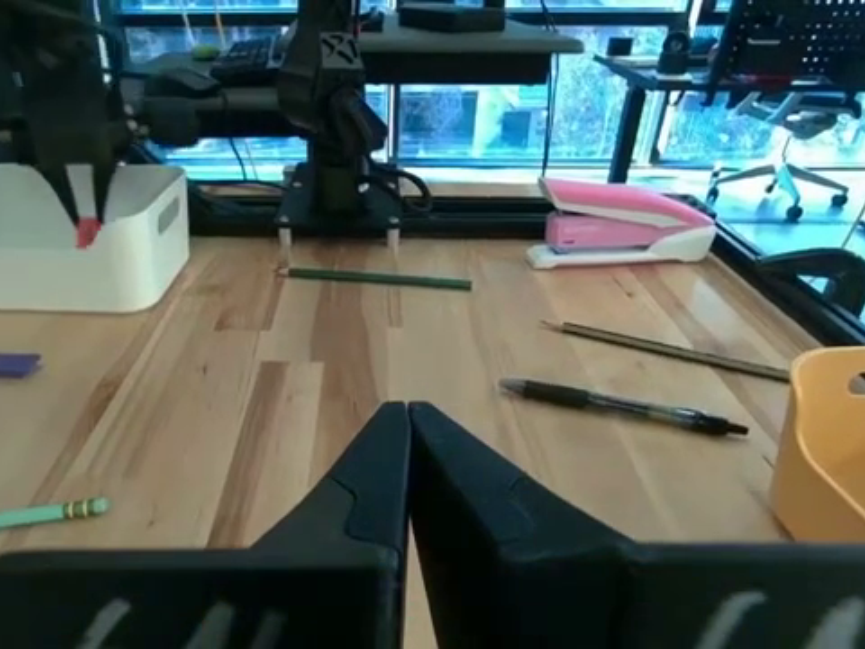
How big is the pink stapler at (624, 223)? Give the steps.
True size ≈ 15.4 cm
Endpoints: (546, 223), (712, 223)
Size in pixels = 712 − 546 = 166 px
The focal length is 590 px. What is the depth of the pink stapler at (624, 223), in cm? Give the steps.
Distance = focal length × true size / size in pixels = 590 × 15.4 / 166 = 54.7 cm
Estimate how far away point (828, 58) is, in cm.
188.0
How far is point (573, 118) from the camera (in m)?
3.13
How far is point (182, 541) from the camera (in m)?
0.28
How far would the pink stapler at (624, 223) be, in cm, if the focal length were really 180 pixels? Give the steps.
Distance = focal length × true size / size in pixels = 180 × 15.4 / 166 = 16.7 cm
